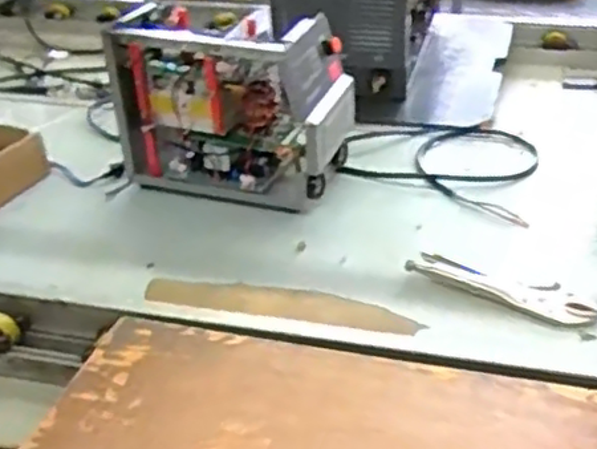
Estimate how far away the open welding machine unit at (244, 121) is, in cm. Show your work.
Opposite edges: (113, 107), (355, 107)
True span ≈ 33.2 cm
Apparent span = 355 − 113 = 242 px
Focal length ≈ 780 px
Depth = focal length × true span / apparent span = 780 × 33.2 / 242 = 107.0 cm
